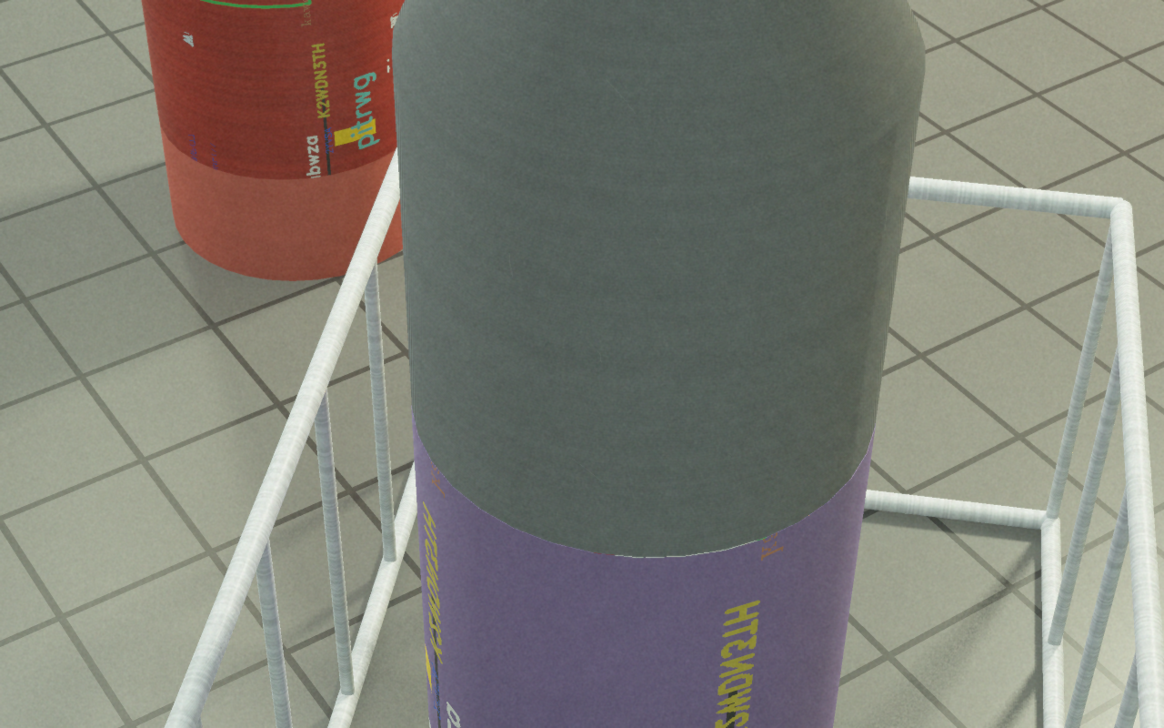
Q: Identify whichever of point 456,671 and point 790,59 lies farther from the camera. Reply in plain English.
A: Point 456,671 sits farther back.
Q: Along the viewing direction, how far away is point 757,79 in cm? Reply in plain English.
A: It's 30.6 centimeters away.
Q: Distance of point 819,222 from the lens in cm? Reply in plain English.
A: Depth: 32.0 centimeters.
